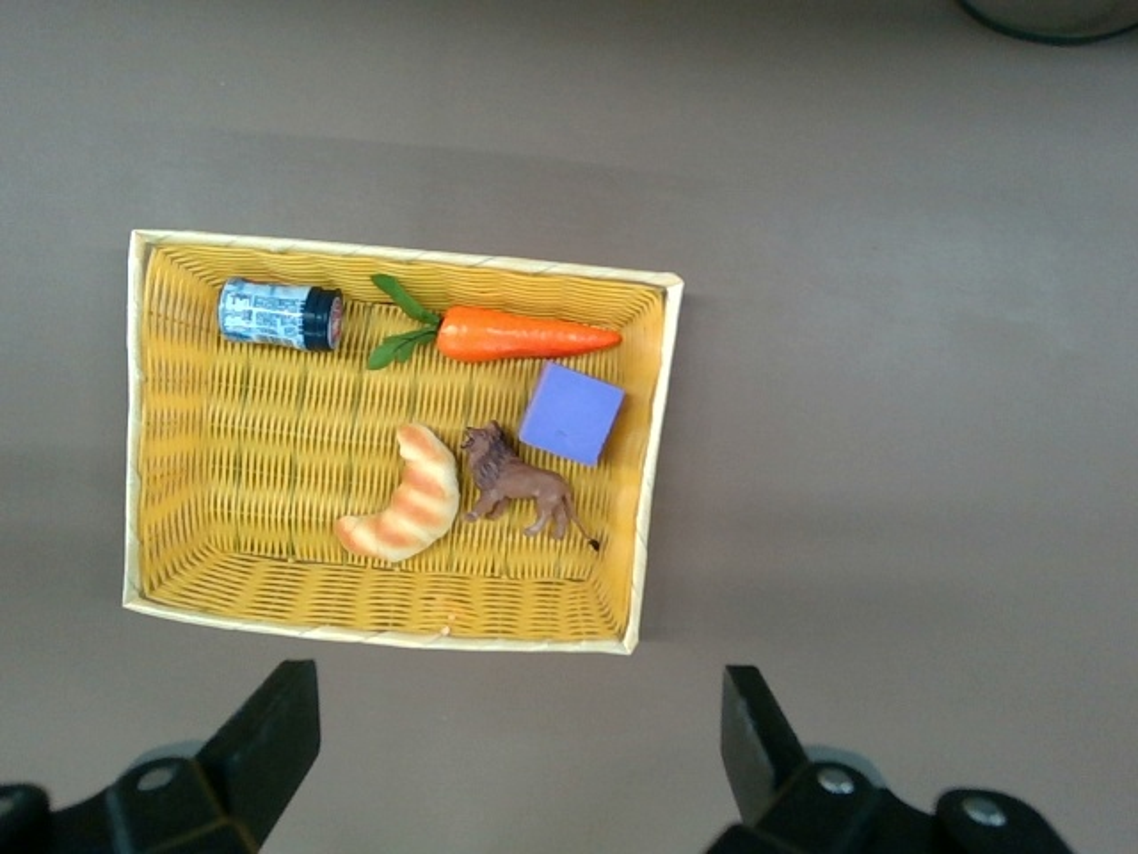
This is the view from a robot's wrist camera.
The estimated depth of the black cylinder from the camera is 50 centimeters.
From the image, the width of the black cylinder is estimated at 4 centimeters.
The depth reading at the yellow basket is 52 centimeters.
